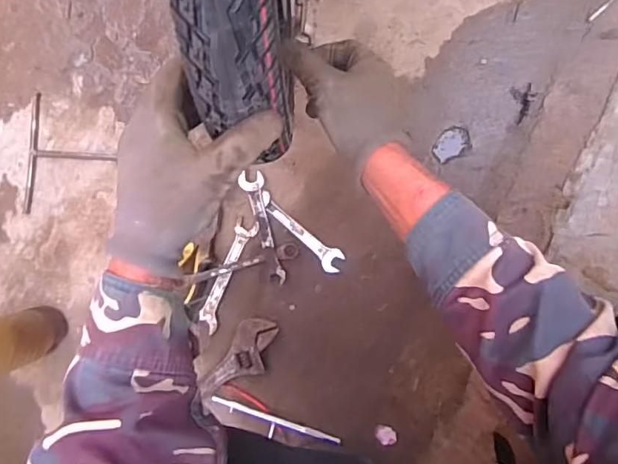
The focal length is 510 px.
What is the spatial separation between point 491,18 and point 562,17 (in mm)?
85

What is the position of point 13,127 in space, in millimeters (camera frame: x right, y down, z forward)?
(-440, -156, 743)

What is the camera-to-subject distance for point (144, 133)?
34.5cm

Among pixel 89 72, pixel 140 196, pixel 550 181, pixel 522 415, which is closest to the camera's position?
pixel 140 196

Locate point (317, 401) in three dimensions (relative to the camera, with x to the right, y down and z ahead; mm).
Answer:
(11, 230, 727)

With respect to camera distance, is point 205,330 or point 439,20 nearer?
point 439,20

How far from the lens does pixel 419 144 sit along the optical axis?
676 mm

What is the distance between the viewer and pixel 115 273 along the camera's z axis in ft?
1.131

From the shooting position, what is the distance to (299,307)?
0.720 m

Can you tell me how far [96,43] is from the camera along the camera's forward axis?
2.346 ft

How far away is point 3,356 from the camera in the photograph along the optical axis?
0.639 m

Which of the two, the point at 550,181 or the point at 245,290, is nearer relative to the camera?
the point at 550,181

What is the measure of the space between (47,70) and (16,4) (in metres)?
0.109

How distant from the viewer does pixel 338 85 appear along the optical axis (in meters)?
0.433

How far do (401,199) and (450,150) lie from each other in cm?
28.6

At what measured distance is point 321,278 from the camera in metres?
0.708

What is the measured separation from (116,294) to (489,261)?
26.7 centimetres

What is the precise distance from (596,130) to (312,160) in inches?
14.03

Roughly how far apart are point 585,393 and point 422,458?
0.418 meters

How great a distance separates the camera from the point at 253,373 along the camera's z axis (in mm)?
720

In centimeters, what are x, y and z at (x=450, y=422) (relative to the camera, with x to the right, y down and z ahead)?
(18.1, 24.2, 68.5)

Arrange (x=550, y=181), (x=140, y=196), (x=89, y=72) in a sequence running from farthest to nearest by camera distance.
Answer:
(x=89, y=72)
(x=550, y=181)
(x=140, y=196)

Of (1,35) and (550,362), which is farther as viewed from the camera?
(1,35)
